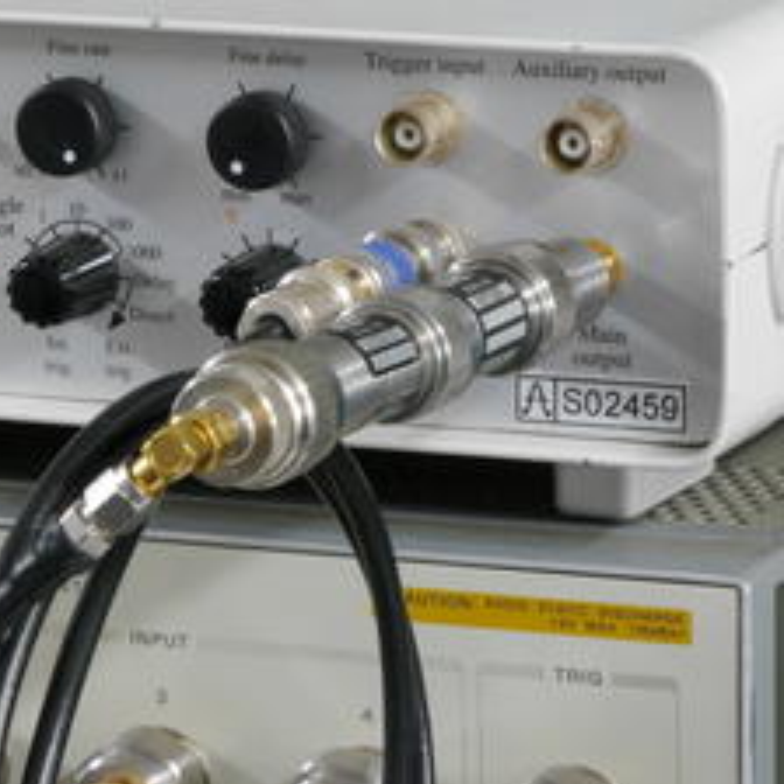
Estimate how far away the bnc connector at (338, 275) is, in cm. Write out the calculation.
Opposite edges: (234, 331), (459, 229)
Physical size ≈ 4.1 cm
Apparent size = √((459 − 234)² + (331 − 229)²) = 247 px
Focal length ≈ 6770 px
Depth = focal length × physical size / apparent size = 6770 × 4.1 / 247 = 112.4 cm
